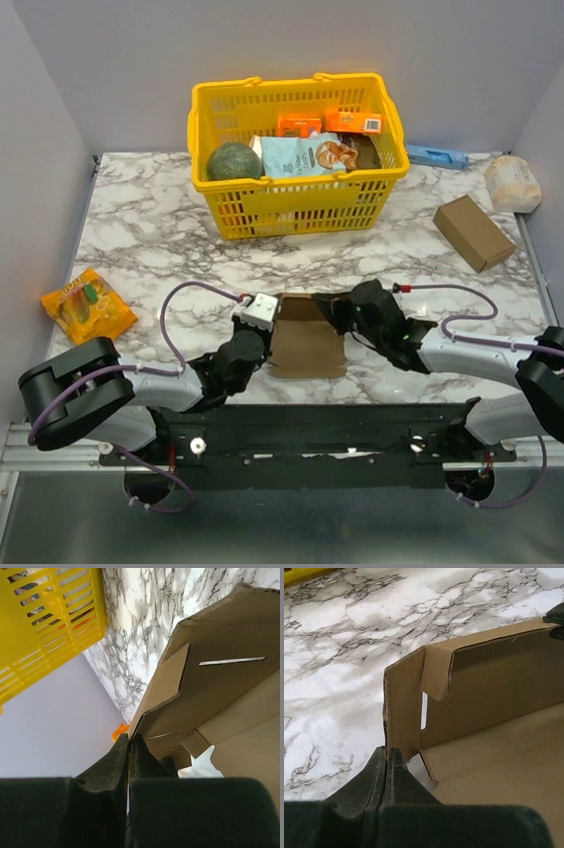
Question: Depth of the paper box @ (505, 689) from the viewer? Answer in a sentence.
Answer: Looking through the camera, the paper box @ (505, 689) is about 17.3 cm away.

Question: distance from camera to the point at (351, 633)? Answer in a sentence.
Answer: From where the picture was taken, the point at (351, 633) is about 26.6 cm away.

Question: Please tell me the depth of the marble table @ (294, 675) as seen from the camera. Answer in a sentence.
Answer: The marble table @ (294, 675) sits 24.2 cm from the camera.

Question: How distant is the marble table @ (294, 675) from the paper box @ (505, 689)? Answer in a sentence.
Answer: The estimated distance from the marble table @ (294, 675) to the paper box @ (505, 689) is 18.1 cm.

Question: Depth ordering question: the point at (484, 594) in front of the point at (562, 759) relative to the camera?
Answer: No.

